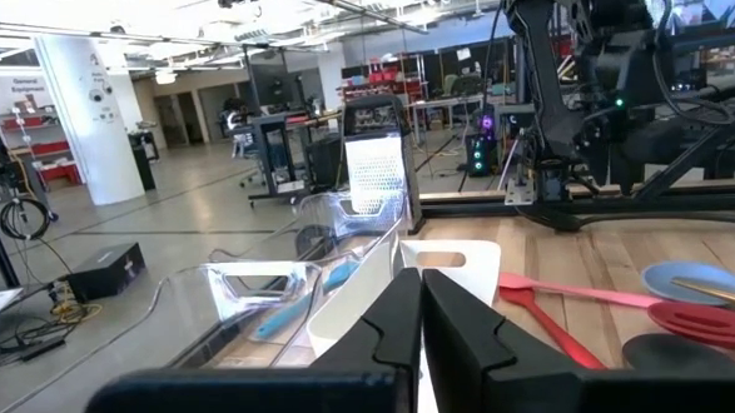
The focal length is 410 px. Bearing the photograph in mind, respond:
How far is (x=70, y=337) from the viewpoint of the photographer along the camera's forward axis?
2.078 m

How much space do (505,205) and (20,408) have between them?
207.3 cm

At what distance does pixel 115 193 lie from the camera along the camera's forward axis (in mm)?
4223

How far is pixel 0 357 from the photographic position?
2032mm

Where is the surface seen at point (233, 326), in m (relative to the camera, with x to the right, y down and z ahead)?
(-0.138, 0.124, 0.420)

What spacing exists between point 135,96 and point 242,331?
5.285 metres

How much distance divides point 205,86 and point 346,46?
1716mm

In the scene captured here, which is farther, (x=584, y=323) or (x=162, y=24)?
(x=162, y=24)

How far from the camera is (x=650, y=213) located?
17.83 inches

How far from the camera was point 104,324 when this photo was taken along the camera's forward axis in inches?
84.43

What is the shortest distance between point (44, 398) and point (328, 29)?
162.97 inches

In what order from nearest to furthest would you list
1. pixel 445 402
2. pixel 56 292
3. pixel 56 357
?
pixel 445 402 < pixel 56 357 < pixel 56 292

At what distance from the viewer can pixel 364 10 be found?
4.463 metres

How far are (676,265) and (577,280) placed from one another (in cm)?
9.0

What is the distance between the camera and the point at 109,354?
1824 millimetres

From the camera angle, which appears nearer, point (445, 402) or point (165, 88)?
point (445, 402)

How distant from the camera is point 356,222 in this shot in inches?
24.85

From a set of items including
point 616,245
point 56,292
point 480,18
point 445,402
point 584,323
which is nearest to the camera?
point 445,402

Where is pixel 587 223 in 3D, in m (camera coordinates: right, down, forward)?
(0.258, 0.020, 0.464)

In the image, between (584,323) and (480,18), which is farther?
(480,18)

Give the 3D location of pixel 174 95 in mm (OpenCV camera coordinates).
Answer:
(-2299, -1321, 4931)

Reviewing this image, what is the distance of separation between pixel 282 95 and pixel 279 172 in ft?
3.931

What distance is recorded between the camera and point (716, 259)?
362 mm
